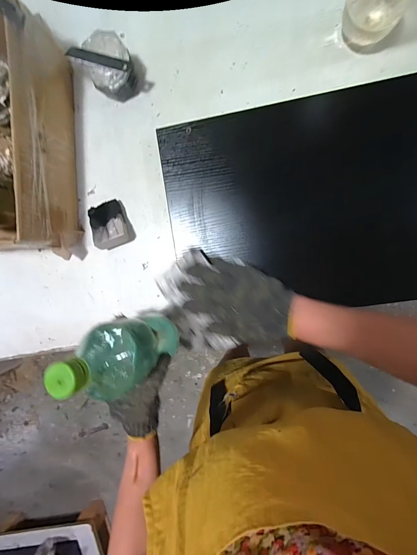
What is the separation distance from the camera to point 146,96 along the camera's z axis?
44.6 centimetres

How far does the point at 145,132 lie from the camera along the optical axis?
45.0cm

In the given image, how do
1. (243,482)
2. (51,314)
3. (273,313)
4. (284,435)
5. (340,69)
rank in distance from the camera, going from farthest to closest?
(51,314) > (340,69) > (273,313) > (284,435) > (243,482)

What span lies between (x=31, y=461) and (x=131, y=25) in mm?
2165

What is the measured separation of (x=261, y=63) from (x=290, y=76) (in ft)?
0.164

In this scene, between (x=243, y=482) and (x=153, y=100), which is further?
(x=153, y=100)

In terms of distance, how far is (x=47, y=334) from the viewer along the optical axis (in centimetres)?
50.1

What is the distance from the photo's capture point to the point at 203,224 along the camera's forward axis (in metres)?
0.428

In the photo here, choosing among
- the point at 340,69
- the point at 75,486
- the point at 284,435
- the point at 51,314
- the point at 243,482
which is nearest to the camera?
the point at 243,482

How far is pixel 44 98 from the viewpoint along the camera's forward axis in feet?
1.287

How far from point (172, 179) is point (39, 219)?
19.7 cm

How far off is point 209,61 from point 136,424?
1.772ft

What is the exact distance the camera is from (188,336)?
42.5cm

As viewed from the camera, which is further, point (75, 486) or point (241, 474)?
point (75, 486)

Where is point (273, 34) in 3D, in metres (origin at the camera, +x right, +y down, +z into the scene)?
(0.099, -0.369, 0.420)

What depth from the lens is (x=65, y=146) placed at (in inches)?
17.27

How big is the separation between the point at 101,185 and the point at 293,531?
0.492 meters

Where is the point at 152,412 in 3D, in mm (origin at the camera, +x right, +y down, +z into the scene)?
(-73, 175, 357)

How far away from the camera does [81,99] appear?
45.6 cm

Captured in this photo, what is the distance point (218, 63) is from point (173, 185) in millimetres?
203

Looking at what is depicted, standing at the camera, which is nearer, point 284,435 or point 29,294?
point 284,435

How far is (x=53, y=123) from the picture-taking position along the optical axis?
40.9 centimetres

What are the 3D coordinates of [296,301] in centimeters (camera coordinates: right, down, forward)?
(11.8, 3.2, 36.9)
